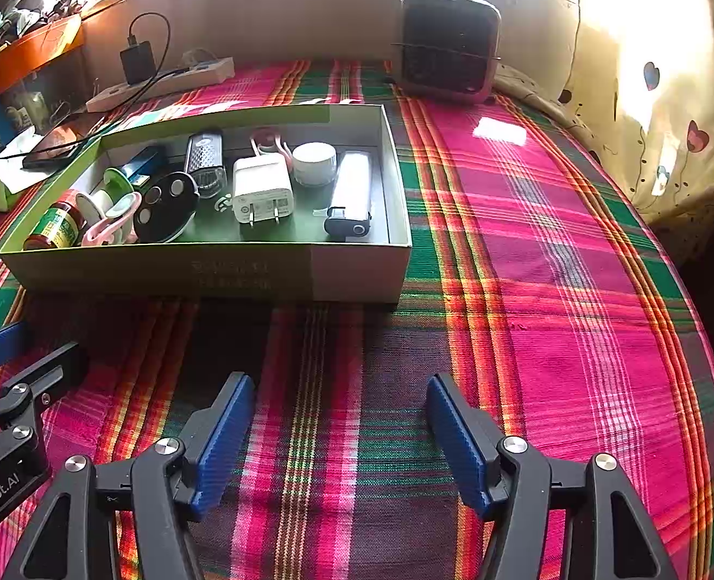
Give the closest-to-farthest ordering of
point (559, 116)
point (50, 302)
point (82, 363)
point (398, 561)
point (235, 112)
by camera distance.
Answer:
point (398, 561) < point (82, 363) < point (50, 302) < point (235, 112) < point (559, 116)

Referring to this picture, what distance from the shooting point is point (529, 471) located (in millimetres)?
63

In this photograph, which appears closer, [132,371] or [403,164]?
[132,371]

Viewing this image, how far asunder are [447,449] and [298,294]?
0.087m

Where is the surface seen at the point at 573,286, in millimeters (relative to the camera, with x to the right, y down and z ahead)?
(123, -2, 162)

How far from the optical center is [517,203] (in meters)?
0.208

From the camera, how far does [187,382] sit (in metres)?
0.120

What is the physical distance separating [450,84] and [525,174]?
0.520 feet

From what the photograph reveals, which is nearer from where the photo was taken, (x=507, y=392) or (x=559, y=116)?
(x=507, y=392)

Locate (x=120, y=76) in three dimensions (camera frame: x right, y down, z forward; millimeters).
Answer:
(-467, -436, 441)

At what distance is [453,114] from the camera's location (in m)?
0.304

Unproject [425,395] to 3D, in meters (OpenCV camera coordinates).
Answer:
(0.027, 0.040, 0.122)

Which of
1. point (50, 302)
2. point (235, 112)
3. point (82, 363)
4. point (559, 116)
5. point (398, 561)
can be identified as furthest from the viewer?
point (559, 116)

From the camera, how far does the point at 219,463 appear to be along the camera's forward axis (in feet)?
0.245

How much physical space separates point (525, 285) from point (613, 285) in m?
0.073

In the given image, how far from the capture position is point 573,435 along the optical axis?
110mm

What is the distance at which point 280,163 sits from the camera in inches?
7.18

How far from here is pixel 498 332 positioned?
14.2 cm

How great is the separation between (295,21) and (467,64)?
311 millimetres

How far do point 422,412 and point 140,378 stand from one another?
119 mm

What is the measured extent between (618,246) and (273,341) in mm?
239

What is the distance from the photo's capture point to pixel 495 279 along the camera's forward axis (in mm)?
161
